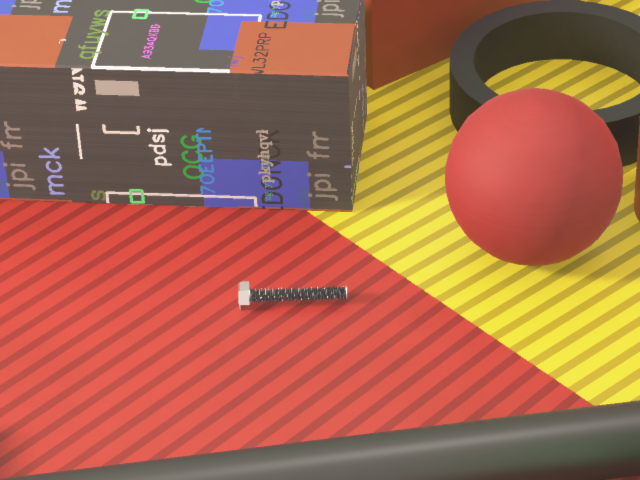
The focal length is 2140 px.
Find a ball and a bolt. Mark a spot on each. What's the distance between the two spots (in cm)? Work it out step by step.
Ball: pixel (534, 177), depth ≈ 77.1 cm
Bolt: pixel (287, 294), depth ≈ 79.8 cm
Offset in the image plane ≈ 9.9 cm
Depth offset = 79.8 - 77.1 = 2.7 cm
Distance = √(offset in the image plane² + depth offset²) = √(9.9² + 2.7²) = 10.3 cm
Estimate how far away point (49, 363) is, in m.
0.78
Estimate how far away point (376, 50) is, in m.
0.90
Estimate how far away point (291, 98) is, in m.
0.81
